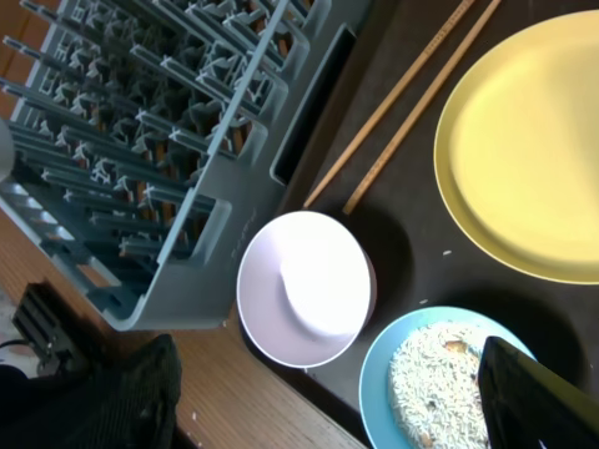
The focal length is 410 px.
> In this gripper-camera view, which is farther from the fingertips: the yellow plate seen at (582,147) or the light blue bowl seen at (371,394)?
yellow plate
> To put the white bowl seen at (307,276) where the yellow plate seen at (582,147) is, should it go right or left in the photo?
right
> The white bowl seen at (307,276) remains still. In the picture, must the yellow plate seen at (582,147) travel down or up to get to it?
down
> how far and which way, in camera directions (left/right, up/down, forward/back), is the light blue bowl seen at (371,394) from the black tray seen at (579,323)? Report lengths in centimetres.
13.5 to the left, 5.6 down, 2.2 forward
